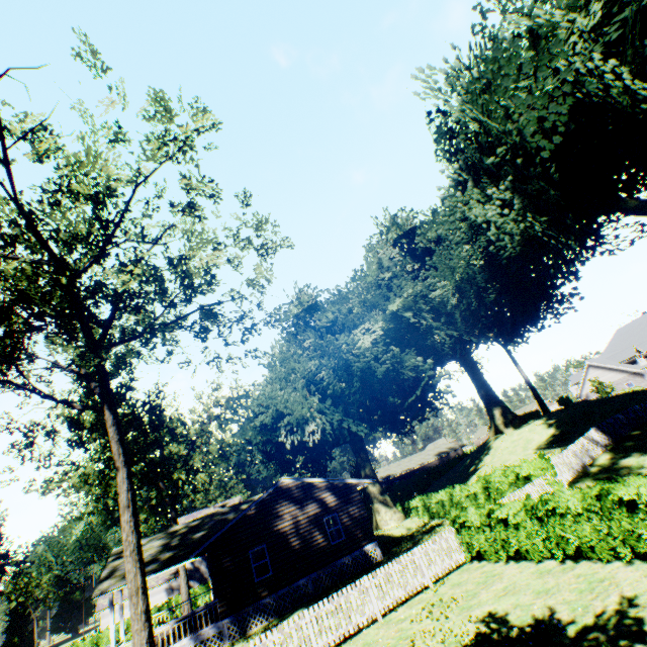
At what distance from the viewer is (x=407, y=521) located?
29656 mm

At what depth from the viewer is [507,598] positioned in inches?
374

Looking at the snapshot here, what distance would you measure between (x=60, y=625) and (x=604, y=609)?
120 meters

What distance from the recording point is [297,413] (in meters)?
29.1

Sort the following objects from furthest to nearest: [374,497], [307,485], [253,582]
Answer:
[374,497]
[307,485]
[253,582]

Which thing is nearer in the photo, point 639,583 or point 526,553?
point 639,583

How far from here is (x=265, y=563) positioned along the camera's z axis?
27359 mm

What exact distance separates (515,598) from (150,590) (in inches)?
2170

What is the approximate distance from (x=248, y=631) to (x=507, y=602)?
15.2m

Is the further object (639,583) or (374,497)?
(374,497)

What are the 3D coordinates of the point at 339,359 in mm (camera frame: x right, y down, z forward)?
(1232, 2822, 25438)

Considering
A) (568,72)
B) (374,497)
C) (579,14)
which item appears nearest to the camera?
(568,72)

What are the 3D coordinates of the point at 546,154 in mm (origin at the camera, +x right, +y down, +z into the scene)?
(8210, -6236, 11914)

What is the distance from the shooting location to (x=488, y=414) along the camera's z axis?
38.3m

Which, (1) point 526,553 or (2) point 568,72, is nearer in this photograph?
(2) point 568,72

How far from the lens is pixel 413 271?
40.4 m

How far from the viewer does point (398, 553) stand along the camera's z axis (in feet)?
68.6

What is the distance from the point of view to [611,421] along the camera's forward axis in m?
21.4

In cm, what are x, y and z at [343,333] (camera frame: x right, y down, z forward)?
(194, 94, 3183)

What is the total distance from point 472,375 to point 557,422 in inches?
388

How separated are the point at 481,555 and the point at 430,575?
2312mm

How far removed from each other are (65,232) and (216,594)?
66.4 ft

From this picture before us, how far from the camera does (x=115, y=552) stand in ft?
68.5
